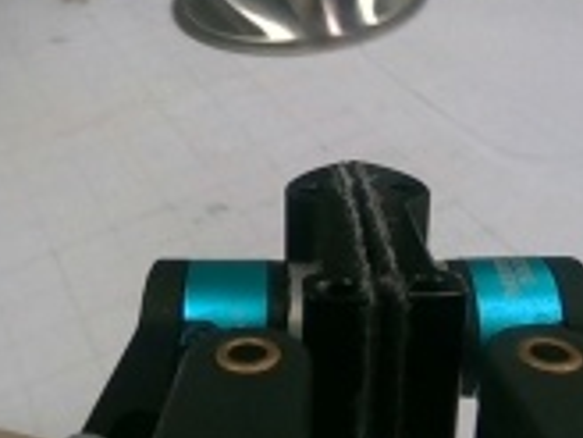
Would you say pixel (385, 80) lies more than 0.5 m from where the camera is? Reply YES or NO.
NO.
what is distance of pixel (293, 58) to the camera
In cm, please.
Around 39 cm.
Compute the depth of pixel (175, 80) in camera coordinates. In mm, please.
382 mm or so.
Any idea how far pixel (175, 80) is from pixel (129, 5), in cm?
It comes to 10 cm.
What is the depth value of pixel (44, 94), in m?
It's about 0.38 m away.
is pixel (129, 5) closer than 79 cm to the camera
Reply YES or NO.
YES.
